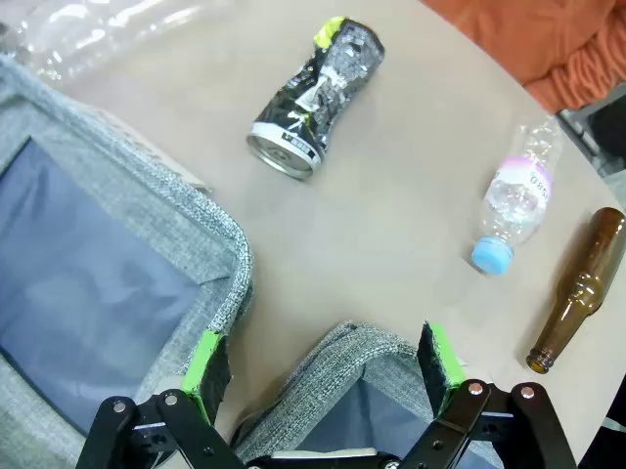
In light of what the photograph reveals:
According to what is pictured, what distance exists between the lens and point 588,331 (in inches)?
11.62

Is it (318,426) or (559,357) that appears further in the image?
(559,357)

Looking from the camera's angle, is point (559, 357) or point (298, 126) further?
point (559, 357)

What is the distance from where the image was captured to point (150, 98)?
0.26 meters

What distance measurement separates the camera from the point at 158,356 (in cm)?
23.4

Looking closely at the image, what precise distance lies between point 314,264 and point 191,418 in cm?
18.3

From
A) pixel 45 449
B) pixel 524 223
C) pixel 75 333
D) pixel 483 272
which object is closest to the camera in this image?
pixel 45 449

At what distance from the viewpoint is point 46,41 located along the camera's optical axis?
0.26 metres

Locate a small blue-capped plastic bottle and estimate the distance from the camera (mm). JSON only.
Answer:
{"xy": [511, 209], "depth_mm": 253}

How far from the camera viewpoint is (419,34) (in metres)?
0.31

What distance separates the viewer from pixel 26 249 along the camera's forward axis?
0.23 m

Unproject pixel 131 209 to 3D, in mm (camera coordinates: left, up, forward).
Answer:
(136, 24, 241)

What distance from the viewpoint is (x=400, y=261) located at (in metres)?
0.27

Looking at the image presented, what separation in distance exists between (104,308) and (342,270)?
0.18 meters

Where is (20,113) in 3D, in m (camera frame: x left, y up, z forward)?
(0.260, 0.114, 0.222)

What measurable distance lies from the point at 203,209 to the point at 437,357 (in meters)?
0.12

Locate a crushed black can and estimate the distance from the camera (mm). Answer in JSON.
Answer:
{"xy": [315, 96], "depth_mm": 233}

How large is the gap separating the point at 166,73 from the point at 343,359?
0.879 ft

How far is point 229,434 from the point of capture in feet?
0.78
